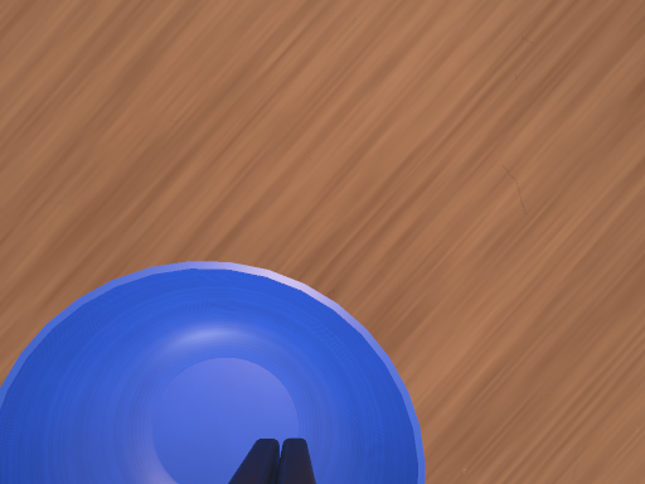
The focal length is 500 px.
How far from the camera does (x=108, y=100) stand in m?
0.251

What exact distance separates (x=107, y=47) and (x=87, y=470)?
20.8 centimetres

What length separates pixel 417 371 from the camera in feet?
0.864

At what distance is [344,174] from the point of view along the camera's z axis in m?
0.257

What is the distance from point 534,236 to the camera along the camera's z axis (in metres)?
0.263

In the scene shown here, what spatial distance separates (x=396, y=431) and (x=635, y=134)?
197mm

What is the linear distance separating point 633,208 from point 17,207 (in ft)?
1.045

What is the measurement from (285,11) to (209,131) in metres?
0.072

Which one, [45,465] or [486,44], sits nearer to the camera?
[45,465]

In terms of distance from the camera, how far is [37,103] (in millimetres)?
250

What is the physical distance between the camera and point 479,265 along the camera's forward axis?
262mm

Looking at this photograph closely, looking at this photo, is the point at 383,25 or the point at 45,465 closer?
the point at 45,465

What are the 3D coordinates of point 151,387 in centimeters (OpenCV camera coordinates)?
(-8.7, 7.4, 25.3)

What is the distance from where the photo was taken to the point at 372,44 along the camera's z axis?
0.255 metres

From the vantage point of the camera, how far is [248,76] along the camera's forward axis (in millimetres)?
254

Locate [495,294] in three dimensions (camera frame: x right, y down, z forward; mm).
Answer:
(91, 28, 263)
